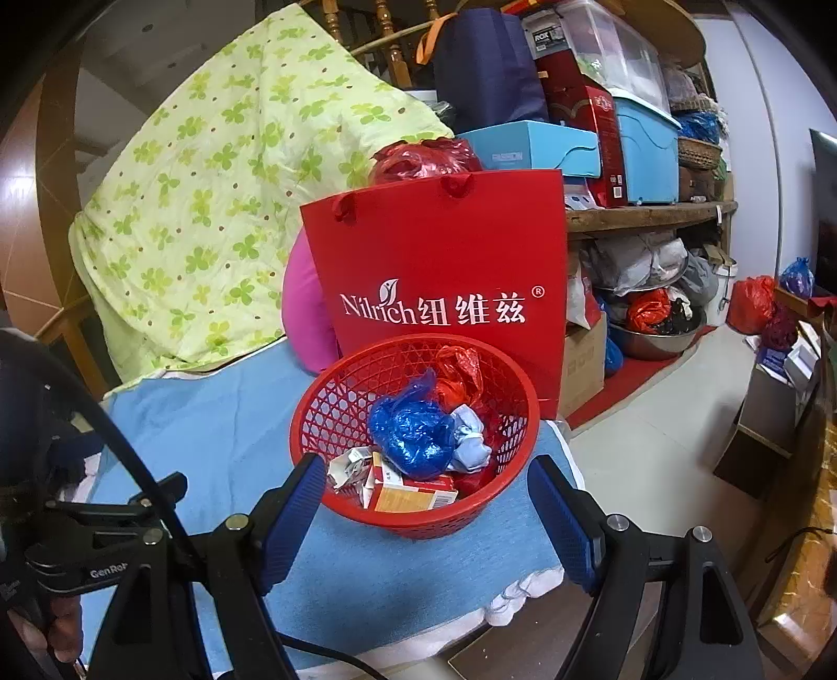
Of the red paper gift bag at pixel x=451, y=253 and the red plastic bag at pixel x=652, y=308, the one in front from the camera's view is the red paper gift bag.
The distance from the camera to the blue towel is 284 millimeters.
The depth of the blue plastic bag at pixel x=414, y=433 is 276 millimeters.
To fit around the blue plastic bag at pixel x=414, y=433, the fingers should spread 67 millimeters.
